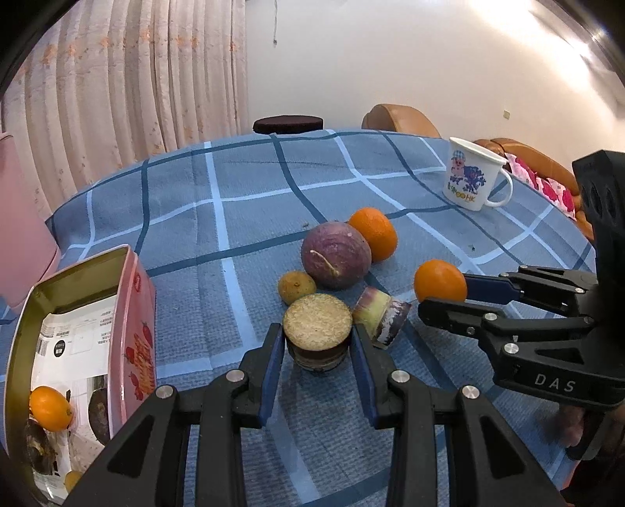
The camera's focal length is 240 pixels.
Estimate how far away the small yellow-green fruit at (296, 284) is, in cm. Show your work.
Physical span ≈ 2.5 cm
Opposite edges: (278, 293), (311, 277)
Span in the image = √((311 - 278)² + (293 - 277)²) = 37 px
Distance = focal length · physical span / span in the image = 240 · 2.5 / 37 = 16.2 cm
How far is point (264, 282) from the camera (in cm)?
18.7
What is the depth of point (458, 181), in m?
0.295
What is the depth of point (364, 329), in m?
0.111
